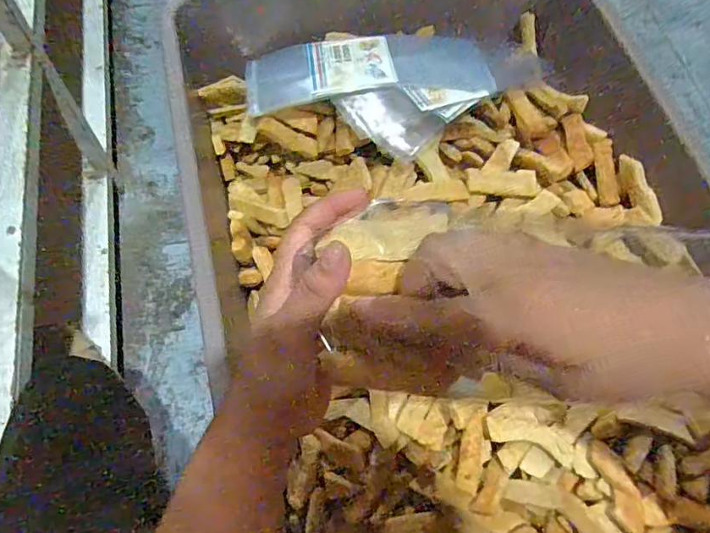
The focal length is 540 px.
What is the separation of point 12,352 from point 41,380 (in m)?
0.038

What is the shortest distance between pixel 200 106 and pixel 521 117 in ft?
1.007

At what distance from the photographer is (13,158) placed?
580 millimetres

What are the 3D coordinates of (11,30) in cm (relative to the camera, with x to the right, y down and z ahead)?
(-40.6, -28.0, 61.9)

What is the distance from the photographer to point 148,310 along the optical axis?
994 mm

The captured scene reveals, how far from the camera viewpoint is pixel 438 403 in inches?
16.65

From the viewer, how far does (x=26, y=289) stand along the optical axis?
53.3 cm

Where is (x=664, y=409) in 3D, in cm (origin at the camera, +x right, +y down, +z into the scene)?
(21.8, 10.1, 38.5)

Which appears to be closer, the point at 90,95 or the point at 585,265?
the point at 585,265

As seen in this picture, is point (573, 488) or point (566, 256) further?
point (566, 256)

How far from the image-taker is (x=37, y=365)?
511 mm

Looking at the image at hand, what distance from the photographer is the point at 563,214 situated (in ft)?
1.572

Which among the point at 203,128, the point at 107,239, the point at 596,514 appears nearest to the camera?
the point at 596,514

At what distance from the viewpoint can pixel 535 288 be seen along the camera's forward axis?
0.451 metres

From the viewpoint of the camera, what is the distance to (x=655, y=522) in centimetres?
36.4

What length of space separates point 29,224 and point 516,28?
546 millimetres

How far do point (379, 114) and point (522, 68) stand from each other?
0.165 m

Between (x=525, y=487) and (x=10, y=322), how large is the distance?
19.01 inches

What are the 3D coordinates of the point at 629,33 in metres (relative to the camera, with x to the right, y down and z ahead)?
(0.233, -0.199, 0.466)

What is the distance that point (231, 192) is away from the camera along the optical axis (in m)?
0.516

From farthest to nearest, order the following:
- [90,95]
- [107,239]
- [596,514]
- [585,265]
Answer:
[90,95], [107,239], [585,265], [596,514]

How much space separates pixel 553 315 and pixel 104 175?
0.739 m
